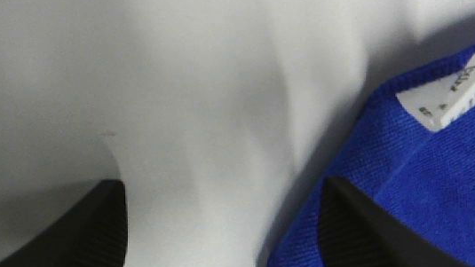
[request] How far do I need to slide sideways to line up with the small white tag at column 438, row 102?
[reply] The left/right gap between the gripper fingers and the small white tag at column 438, row 102 measures 6.4cm to the right.
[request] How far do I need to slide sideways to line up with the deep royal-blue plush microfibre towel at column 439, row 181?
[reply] The left/right gap between the gripper fingers and the deep royal-blue plush microfibre towel at column 439, row 181 measures 8.8cm to the right.
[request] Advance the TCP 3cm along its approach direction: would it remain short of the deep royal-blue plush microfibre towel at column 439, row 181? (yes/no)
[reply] Yes
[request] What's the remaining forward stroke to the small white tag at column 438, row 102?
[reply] Counting only the direction the gripper points, the small white tag at column 438, row 102 is ahead of the jaw tips by 1.8cm.
